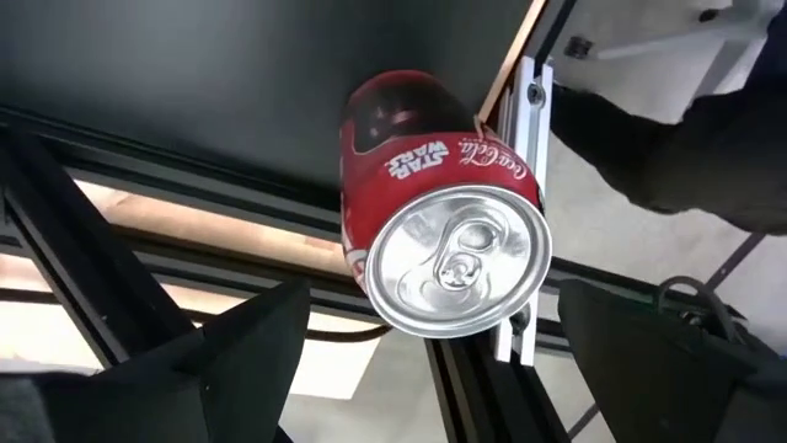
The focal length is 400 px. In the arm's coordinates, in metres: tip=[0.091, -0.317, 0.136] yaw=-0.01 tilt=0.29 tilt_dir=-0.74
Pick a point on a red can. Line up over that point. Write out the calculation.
Red can: at (438, 202)
Spot straight below the gripper: (429, 284)
Error right in the image ~ 0.002 m
Error up in the image ~ 0.025 m
Image right, in the arm's axes = (cos(yaw), sin(yaw)) = (cos(-0.01), sin(-0.01)) = (1.000, -0.010)
Image up, in the arm's axes = (-sin(yaw), cos(yaw)) = (0.010, 1.000)
Move = error right * image right + error up * image up = 0.002 * (1.000, -0.010) + 0.025 * (0.010, 1.000) = (0.002, 0.025) m
Target = tip + move = (0.091, -0.317) + (0.002, 0.025) = (0.093, -0.292) m
Length of the move = sqrt(0.002**2 + 0.025**2) = 0.025 m
Lined up before the move (within 0.02 m)? 0.025 >= 0.02, so no
